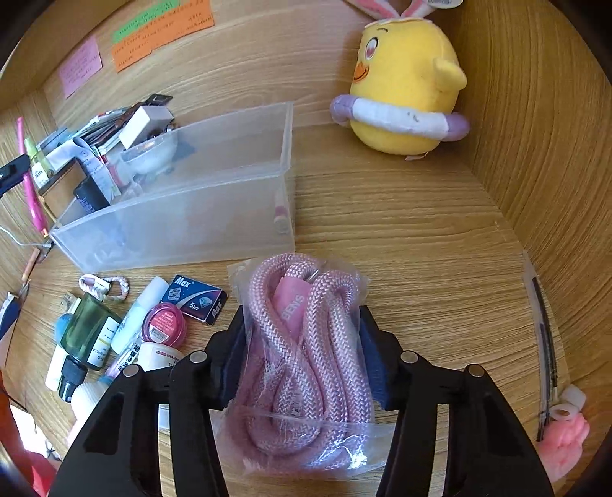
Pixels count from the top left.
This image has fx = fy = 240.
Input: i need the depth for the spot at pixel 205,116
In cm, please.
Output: 32.7
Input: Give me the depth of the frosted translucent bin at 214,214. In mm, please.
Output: 141
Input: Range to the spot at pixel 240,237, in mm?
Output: 159
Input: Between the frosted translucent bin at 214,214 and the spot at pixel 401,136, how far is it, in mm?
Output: 181
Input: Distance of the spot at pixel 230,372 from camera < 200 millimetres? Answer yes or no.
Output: Yes.
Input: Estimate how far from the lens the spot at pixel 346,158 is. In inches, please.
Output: 10.3
